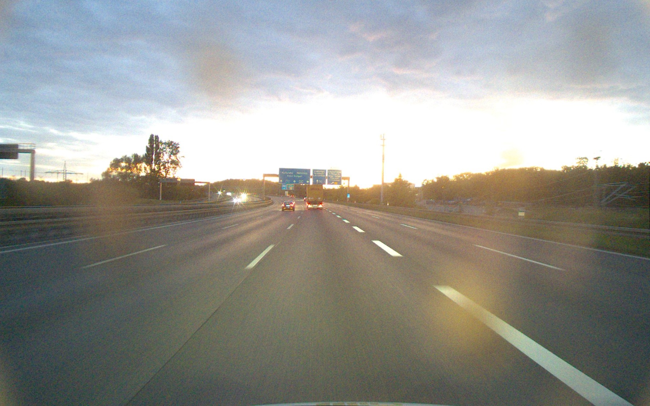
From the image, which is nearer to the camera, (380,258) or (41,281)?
(41,281)

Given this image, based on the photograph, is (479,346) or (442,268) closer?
(479,346)

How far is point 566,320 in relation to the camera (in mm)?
7075

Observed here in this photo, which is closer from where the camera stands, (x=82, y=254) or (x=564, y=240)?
(x=82, y=254)

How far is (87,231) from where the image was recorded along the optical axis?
25.7 meters

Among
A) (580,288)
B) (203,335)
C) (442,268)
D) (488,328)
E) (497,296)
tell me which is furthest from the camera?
(442,268)

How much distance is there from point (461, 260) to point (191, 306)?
8235mm

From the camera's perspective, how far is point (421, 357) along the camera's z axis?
17.5 feet

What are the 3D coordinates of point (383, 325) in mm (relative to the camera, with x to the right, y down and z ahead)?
(655, 1468, 6686)

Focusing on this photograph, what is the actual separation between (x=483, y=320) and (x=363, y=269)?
204 inches

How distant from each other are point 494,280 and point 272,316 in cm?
520

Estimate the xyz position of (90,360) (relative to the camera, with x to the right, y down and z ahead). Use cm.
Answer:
(-227, 145, 517)

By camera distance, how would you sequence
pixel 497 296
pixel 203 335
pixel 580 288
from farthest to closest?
1. pixel 580 288
2. pixel 497 296
3. pixel 203 335

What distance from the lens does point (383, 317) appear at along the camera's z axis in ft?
23.7

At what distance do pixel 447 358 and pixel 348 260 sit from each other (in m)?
8.68

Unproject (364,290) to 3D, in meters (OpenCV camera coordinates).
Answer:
(0.58, 1.47, 9.22)

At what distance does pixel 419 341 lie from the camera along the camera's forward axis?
5.88 meters

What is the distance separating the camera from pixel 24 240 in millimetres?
20335

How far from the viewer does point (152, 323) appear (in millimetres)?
6786

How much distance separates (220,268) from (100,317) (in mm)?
5039

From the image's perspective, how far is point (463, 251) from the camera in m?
16.3

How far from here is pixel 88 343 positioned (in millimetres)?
5761

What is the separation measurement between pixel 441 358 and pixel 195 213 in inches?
1823
